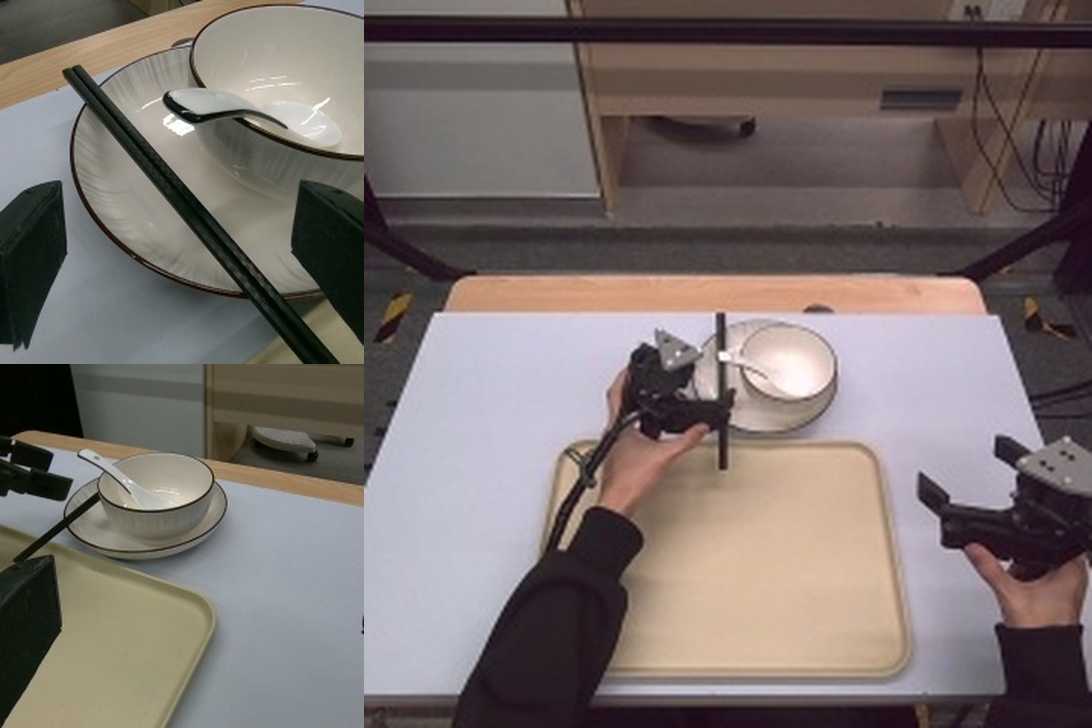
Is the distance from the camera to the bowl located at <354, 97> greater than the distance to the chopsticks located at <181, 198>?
yep

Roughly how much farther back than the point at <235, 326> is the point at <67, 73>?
4.7 centimeters

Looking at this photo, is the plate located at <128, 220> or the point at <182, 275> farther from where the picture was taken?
the plate located at <128, 220>

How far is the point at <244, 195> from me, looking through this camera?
18.6 centimeters

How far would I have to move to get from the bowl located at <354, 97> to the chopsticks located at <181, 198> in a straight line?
11.4 centimeters

